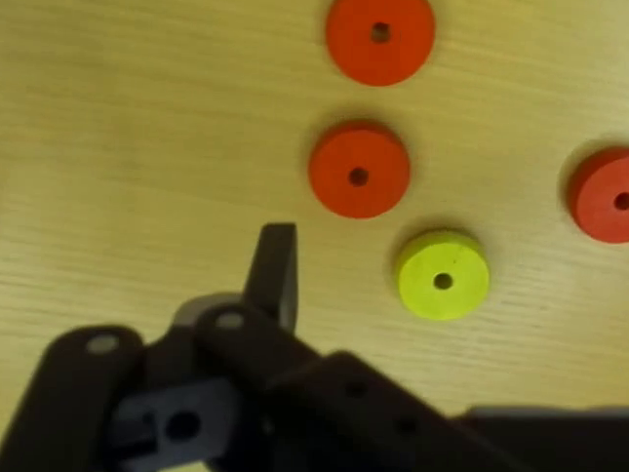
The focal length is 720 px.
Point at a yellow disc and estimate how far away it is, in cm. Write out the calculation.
Location: (444, 298)
Endpoints: (395, 278), (489, 271)
Size in the image = √((489 − 395)² + (278 − 271)²) = 94 px
Actual size ≈ 3.6 cm
Depth = focal length × actual size / size in the image = 720 × 3.6 / 94 = 27.6 cm
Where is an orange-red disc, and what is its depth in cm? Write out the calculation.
Location: (359, 153)
Endpoints: (307, 169), (410, 169)
Size in the image = 410 − 307 = 103 px
Actual size ≈ 3.7 cm
Depth = focal length × actual size / size in the image = 720 × 3.7 / 103 = 25.9 cm
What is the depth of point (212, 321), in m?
0.11
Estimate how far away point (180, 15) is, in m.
0.24
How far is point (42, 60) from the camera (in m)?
0.25
